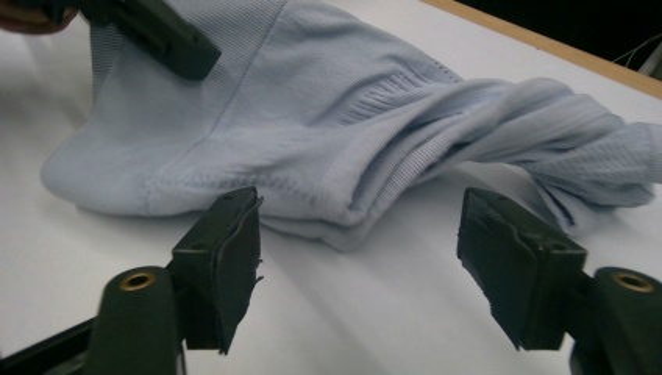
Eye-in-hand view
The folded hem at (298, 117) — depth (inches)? 7.1in
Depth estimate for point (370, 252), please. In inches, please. 6.5in
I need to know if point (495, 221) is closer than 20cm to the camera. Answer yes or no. yes
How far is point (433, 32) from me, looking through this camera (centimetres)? 35.2cm
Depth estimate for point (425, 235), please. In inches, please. 6.9in
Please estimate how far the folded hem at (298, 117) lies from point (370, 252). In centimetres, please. 7.9cm
